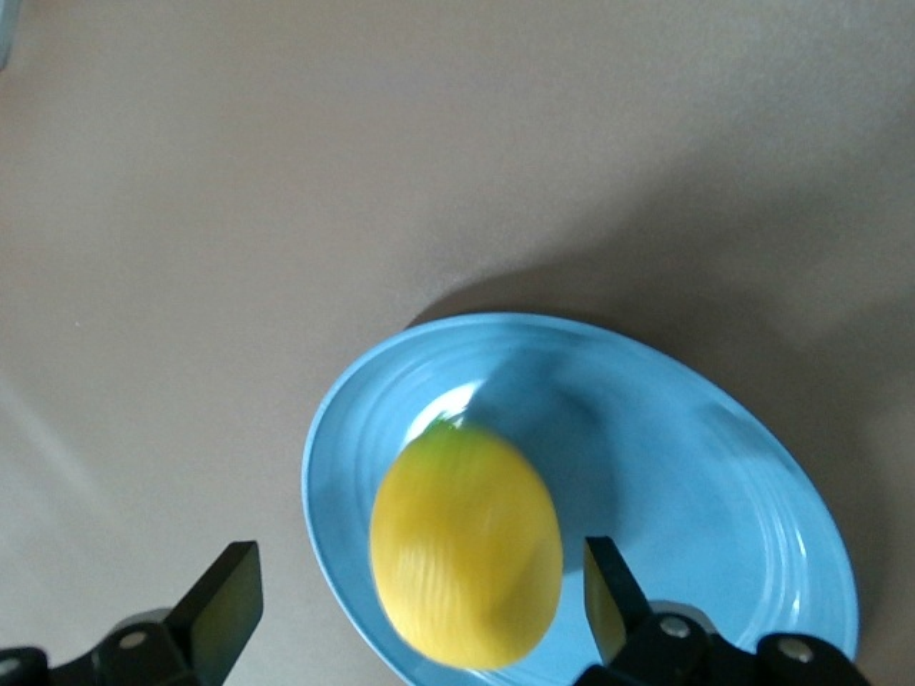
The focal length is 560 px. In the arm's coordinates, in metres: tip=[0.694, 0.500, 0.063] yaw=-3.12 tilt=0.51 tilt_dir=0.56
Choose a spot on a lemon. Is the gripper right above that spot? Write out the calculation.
Lemon: at (465, 546)
Spot straight below the gripper: (424, 546)
Gap right in the picture ≈ 0.012 m
Gap up in the picture ≈ 0.002 m
Picture right, in the arm's axes = (cos(yaw), sin(yaw)) = (cos(-3.12), sin(-3.12)) = (-1.000, -0.022)
Picture up, in the arm's axes = (-sin(yaw), cos(yaw)) = (0.022, -1.000)
Move = gap right × picture right + gap up × picture up = 0.012 × (-1.000, -0.022) + 0.002 × (0.022, -1.000) = (-0.012, -0.002) m
Target = tip + move = (0.694, 0.500) + (-0.012, -0.002) = (0.682, 0.498) m
Distance to move = √((-0.012)² + (-0.002)²) = 0.012 m
Lined up (within 0.02 m)? 0.012 < 0.02, so yes
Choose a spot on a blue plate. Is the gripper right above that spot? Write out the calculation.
Blue plate: at (649, 458)
Spot straight below the gripper: (424, 546)
Gap right in the picture ≈ 0.055 m
Gap up in the picture ≈ 0.011 m
Picture right, in the arm's axes = (cos(yaw), sin(yaw)) = (cos(-3.12), sin(-3.12)) = (-1.000, -0.022)
Picture up, in the arm's axes = (-sin(yaw), cos(yaw)) = (0.022, -1.000)
Move = gap right × picture right + gap up × picture up = 0.055 × (-1.000, -0.022) + 0.011 × (0.022, -1.000) = (-0.055, -0.012) m
Target = tip + move = (0.694, 0.500) + (-0.055, -0.012) = (0.639, 0.488) m
Distance to move = √((-0.055)² + (-0.012)²) = 0.056 m
Lined up (within 0.02 m)? 0.056 ≥ 0.02, so no
